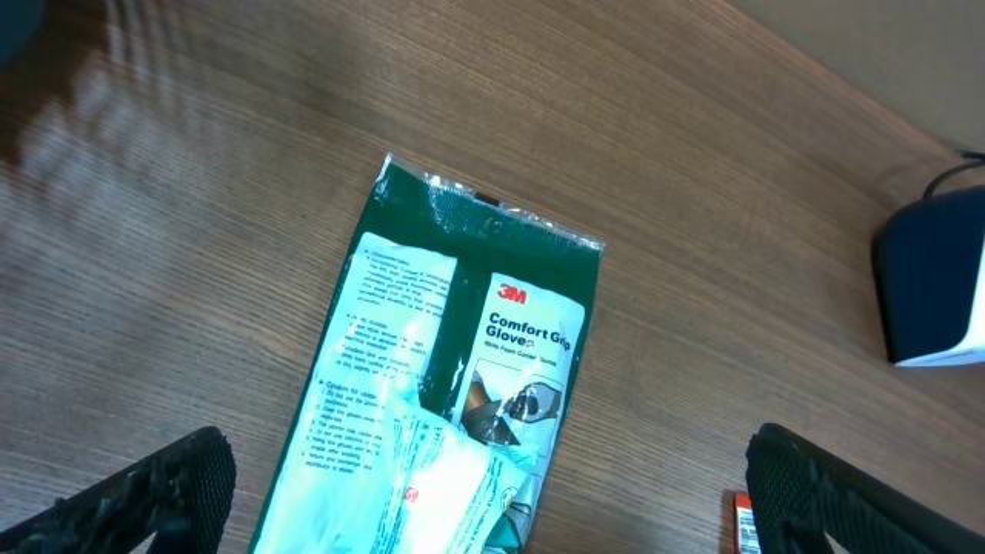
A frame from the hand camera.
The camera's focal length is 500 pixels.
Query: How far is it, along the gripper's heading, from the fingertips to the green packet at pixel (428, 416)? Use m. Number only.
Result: 0.116
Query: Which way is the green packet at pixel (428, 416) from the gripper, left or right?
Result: left
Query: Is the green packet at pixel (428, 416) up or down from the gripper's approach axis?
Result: down
